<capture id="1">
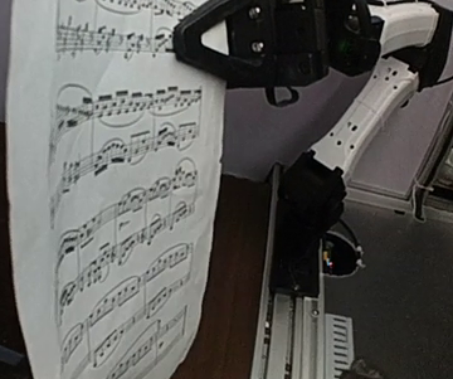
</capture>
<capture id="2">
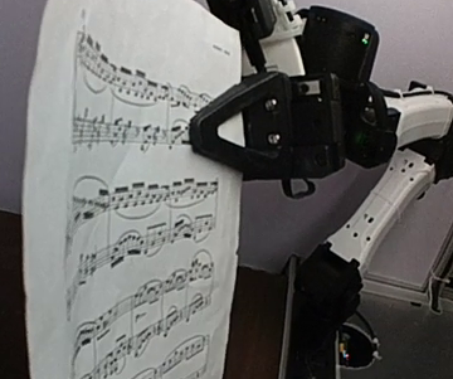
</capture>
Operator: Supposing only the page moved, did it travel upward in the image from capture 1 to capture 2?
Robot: No.
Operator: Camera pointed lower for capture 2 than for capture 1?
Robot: No.
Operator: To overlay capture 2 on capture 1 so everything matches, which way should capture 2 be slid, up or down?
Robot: Up.
